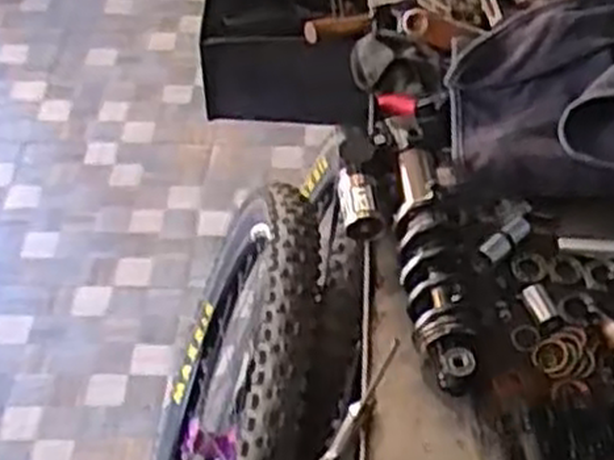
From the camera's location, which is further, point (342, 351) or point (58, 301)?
point (58, 301)

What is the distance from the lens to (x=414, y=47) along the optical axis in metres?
0.882

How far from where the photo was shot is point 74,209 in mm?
1986

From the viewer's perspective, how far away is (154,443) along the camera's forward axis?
1593mm

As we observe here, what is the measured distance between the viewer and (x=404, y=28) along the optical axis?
2.929 ft

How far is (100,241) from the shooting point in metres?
1.918

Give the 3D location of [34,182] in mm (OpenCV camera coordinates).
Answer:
(-548, -97, 2025)

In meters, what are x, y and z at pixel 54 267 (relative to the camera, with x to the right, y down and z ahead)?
(-0.473, 0.072, 1.877)

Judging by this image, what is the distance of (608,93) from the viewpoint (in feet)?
2.513

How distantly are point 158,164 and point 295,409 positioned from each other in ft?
3.903

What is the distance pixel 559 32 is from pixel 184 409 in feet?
3.149

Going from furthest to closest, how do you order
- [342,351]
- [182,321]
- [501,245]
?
1. [182,321]
2. [342,351]
3. [501,245]

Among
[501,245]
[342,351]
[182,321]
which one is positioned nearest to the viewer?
[501,245]

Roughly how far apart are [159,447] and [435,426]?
983 millimetres

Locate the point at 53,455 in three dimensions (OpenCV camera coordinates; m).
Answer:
(-0.409, 0.369, 1.608)

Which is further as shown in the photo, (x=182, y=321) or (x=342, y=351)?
(x=182, y=321)

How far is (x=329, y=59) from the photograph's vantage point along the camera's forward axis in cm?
113.1

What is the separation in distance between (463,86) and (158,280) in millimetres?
1151

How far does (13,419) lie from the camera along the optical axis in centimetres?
165.5

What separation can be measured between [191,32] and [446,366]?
1.811 m

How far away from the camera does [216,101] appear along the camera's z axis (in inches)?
48.72

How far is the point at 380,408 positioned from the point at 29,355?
120.1 cm
